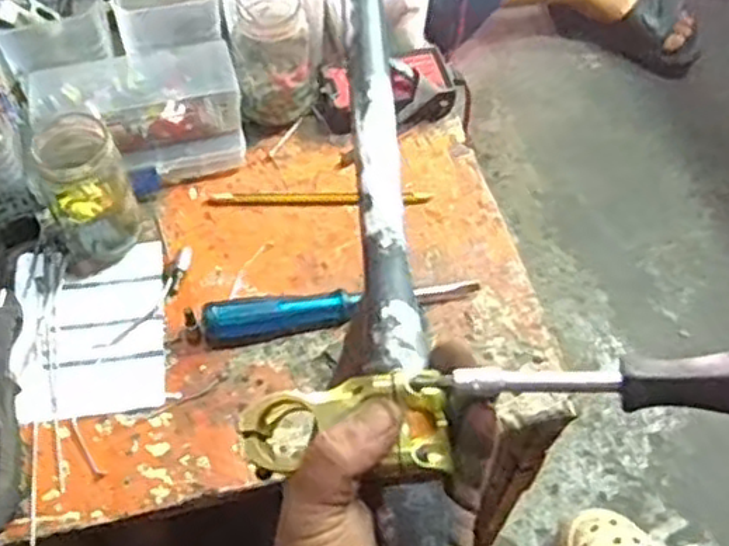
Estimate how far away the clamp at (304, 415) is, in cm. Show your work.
Edges: (239, 434), (449, 424)
Physical size across the view ≈ 9.2 cm
Apparent size = √((449 − 239)² + (434 − 424)²) = 210 px
Focal length ≈ 860 px
Depth = focal length × physical size / apparent size = 860 × 9.2 / 210 = 37.7 cm
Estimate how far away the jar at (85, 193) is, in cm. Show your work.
Edges: (52, 117), (115, 262)
Physical size across the view ≈ 11.4 cm
Apparent size = √((115 − 52)² + (262 − 117)²) = 158 px
Depth = focal length × physical size / apparent size = 860 × 11.4 / 158 = 62.1 cm
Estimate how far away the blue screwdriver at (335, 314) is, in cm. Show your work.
Edges: (197, 328), (480, 288)
Physical size across the view ≈ 20.7 cm
Apparent size = √((480 − 197)² + (328 − 288)²) = 286 px
Depth = focal length × physical size / apparent size = 860 × 20.7 / 286 = 62.2 cm
